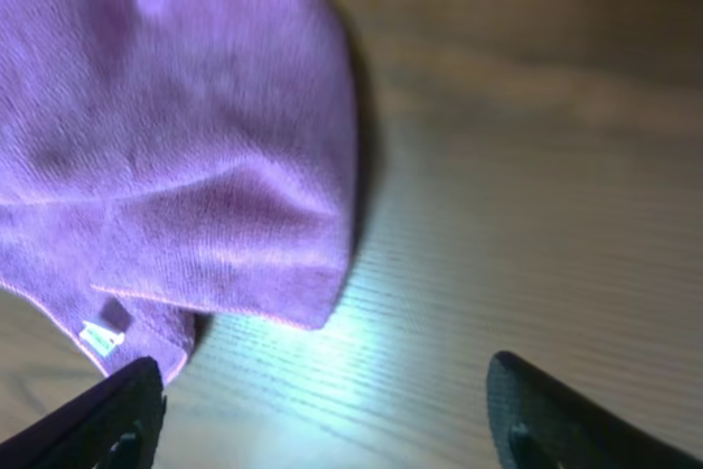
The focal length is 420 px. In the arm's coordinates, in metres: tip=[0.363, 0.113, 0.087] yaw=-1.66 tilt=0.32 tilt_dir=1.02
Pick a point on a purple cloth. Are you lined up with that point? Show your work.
Purple cloth: pixel (130, 125)
Spot straight below the gripper: (380, 252)
Gap right in the picture: about -0.101 m
Gap up in the picture: about 0.053 m
Picture right, in the arm's axes = (cos(yaw), sin(yaw)) = (cos(-1.66), sin(-1.66)) = (-0.089, -0.996)
Picture up, in the arm's axes = (-sin(yaw), cos(yaw)) = (0.996, -0.089)
Move = gap right * picture right + gap up * picture up = -0.101 * (-0.089, -0.996) + 0.053 * (0.996, -0.089) = (0.062, 0.096) m
Goal = tip + move = (0.363, 0.113) + (0.062, 0.096) = (0.425, 0.209) m
Length of the move = sqrt(0.062^2 + 0.096^2) = 0.114 m
Lined up (within 0.02 m)? 0.114 >= 0.02, so no
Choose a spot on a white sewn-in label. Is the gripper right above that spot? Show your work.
White sewn-in label: pixel (99, 336)
Spot straight below the gripper: (380, 252)
Gap right in the picture: about -0.155 m
Gap up in the picture: about -0.065 m
Picture right, in the arm's axes = (cos(yaw), sin(yaw)) = (cos(-1.66), sin(-1.66)) = (-0.089, -0.996)
Picture up, in the arm's axes = (-sin(yaw), cos(yaw)) = (0.996, -0.089)
Move = gap right * picture right + gap up * picture up = -0.155 * (-0.089, -0.996) + (-0.065) * (0.996, -0.089) = (-0.051, 0.160) m
Goal = tip + move = (0.363, 0.113) + (-0.051, 0.160) = (0.312, 0.273) m
Length of the move = sqrt((-0.051)^2 + 0.160^2) = 0.168 m
Lined up (within 0.02 m)? 0.168 >= 0.02, so no
